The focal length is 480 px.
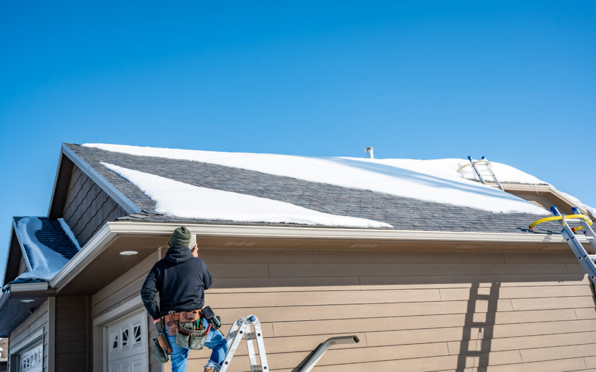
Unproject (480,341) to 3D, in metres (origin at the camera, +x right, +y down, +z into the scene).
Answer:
(2.23, 1.90, 5.91)

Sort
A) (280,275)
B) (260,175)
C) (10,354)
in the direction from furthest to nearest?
(10,354)
(260,175)
(280,275)

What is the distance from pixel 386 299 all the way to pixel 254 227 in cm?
201

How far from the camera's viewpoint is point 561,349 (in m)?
6.33

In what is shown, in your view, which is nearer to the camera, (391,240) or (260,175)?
(391,240)

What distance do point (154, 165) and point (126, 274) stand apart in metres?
2.20

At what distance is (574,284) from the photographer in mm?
6938

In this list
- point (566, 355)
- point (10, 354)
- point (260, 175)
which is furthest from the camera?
point (10, 354)

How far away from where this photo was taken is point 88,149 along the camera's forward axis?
796 centimetres

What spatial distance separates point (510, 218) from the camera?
7188 mm

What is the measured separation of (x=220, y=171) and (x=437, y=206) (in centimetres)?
339

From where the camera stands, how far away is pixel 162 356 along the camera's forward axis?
366 centimetres

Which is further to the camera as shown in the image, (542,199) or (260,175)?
(542,199)

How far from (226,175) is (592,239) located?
206 inches

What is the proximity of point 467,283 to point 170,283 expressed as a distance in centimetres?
405

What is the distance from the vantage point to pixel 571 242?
20.6 ft

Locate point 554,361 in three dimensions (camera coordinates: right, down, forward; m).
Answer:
(3.29, 2.25, 6.21)

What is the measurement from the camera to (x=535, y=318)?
6.38 meters

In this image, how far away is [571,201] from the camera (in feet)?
42.0

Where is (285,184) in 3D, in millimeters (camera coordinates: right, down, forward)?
(-189, -22, 7316)

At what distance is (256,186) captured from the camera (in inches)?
267

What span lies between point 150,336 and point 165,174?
8.34 feet

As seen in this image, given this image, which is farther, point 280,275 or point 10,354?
point 10,354
